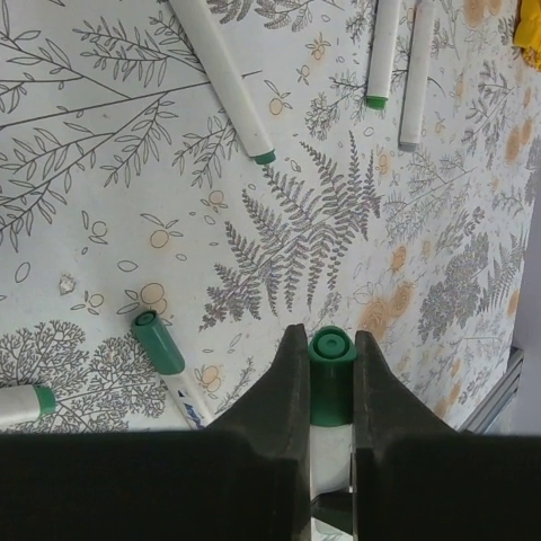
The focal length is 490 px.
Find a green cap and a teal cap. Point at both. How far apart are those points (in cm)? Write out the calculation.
Green cap: pixel (153, 337), depth ≈ 20.6 cm
Teal cap: pixel (44, 393), depth ≈ 17.6 cm
Offset across the image ≈ 3.3 cm
Depth offset = 20.6 - 17.6 = 3.0 cm
Distance = sqrt(offset across the image^2 + depth offset^2) = sqrt(3.3^2 + 3.0^2) = 4.5 cm
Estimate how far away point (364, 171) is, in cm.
31.5
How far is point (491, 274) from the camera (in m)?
0.572
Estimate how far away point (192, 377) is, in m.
0.236
